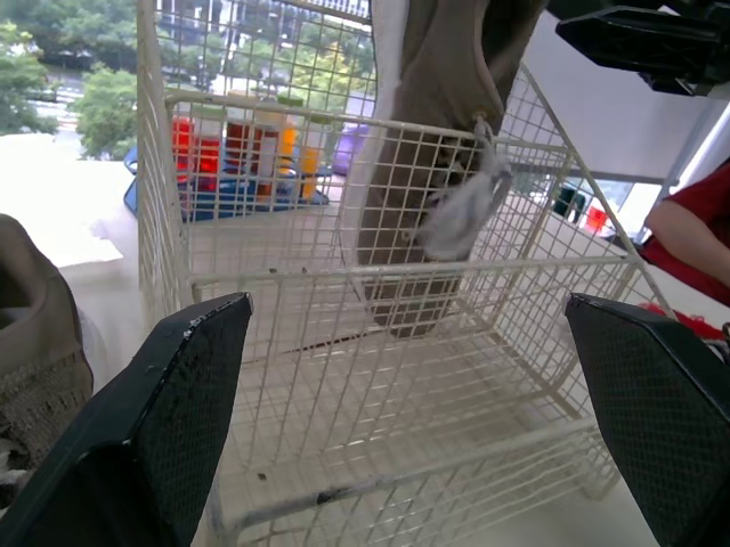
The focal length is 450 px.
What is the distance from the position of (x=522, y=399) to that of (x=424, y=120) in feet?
0.72

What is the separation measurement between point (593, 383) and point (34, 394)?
0.19 m

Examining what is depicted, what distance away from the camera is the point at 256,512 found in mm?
117

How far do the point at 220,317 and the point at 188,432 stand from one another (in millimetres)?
22

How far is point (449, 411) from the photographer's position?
0.30m

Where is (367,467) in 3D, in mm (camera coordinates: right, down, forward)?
(-2, 111, 249)

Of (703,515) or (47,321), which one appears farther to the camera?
(47,321)

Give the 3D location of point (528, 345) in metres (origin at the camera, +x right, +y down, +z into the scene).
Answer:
(0.124, 0.060, 0.352)

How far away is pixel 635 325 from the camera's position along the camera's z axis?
0.08 metres

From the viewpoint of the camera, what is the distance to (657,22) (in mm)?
206

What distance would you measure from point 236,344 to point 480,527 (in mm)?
191

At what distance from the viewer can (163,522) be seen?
6.1 centimetres

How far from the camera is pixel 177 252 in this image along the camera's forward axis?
13.8cm

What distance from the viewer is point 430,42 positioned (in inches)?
8.39

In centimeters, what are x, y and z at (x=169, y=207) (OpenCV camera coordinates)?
(-6.8, -2.1, 15.0)

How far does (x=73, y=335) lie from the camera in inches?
7.60

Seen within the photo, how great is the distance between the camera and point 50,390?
0.554ft

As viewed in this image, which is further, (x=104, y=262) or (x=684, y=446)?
(x=104, y=262)

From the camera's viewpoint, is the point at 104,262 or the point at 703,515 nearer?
the point at 703,515

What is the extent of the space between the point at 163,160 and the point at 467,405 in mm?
250

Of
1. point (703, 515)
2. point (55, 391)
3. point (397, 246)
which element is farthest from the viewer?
point (397, 246)

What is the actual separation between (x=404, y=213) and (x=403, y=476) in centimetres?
15.5

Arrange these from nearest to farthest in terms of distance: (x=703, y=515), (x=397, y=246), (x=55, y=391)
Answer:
(x=703, y=515), (x=55, y=391), (x=397, y=246)
